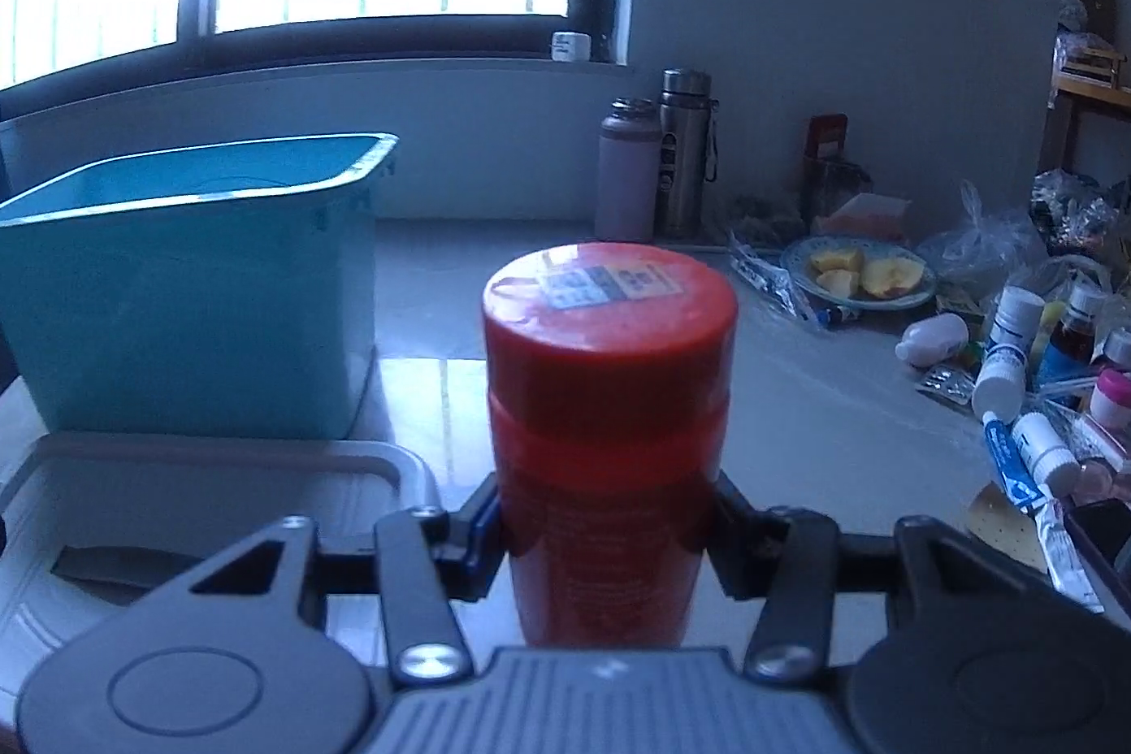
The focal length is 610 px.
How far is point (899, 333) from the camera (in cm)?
63.3
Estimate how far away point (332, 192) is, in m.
0.282
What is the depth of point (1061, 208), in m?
3.301
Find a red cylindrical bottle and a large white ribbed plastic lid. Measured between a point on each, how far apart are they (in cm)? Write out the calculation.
Red cylindrical bottle: at (608, 343), depth: about 8.3 cm
Large white ribbed plastic lid: at (184, 504), depth: about 28.2 cm
Difference in the image plane: about 27.7 cm
Depth difference = 28.2 - 8.3 = 19.9 cm
Total distance = sqrt(difference in the image plane^2 + depth difference^2) = sqrt(27.7^2 + 19.9^2) = 34.1 cm
